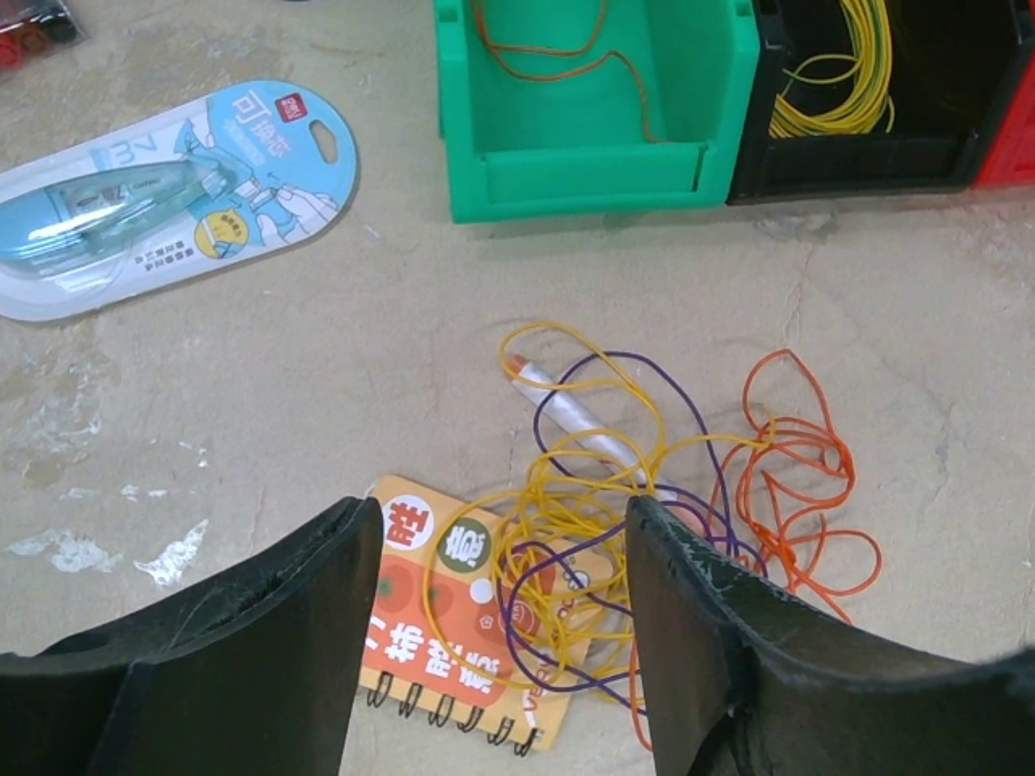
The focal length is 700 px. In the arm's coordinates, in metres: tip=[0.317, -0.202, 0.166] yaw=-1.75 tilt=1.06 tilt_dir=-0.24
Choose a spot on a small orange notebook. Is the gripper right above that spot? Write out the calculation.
Small orange notebook: pixel (464, 632)
Spot straight below the gripper: (475, 532)
Gap right in the image ~ -0.003 m
Gap up in the image ~ -0.039 m
Image right, in the arm's axes = (cos(yaw), sin(yaw)) = (cos(-1.75), sin(-1.75)) = (-0.178, -0.984)
Image up, in the arm's axes = (-sin(yaw), cos(yaw)) = (0.984, -0.178)
Move = gap right * image right + gap up * image up = -0.003 * (-0.178, -0.984) + (-0.039) * (0.984, -0.178) = (-0.038, 0.010) m
Target = tip + move = (0.317, -0.202) + (-0.038, 0.010) = (0.279, -0.192) m
Distance to move = sqrt((-0.038)**2 + 0.010**2) = 0.039 m
Lined up (within 0.02 m)? 0.039 >= 0.02, so no
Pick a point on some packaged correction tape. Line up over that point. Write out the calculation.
Packaged correction tape: pixel (156, 194)
Spot straight below the gripper: (475, 532)
Gap right in the image ~ -0.135 m
Gap up in the image ~ 0.133 m
Image right, in the arm's axes = (cos(yaw), sin(yaw)) = (cos(-1.75), sin(-1.75)) = (-0.178, -0.984)
Image up, in the arm's axes = (-sin(yaw), cos(yaw)) = (0.984, -0.178)
Move = gap right * image right + gap up * image up = -0.135 * (-0.178, -0.984) + 0.133 * (0.984, -0.178) = (0.155, 0.109) m
Target = tip + move = (0.317, -0.202) + (0.155, 0.109) = (0.472, -0.093) m
Distance to move = sqrt(0.155**2 + 0.109**2) = 0.189 m
Lined up to begin with (within 0.02 m)? 0.189 >= 0.02, so no
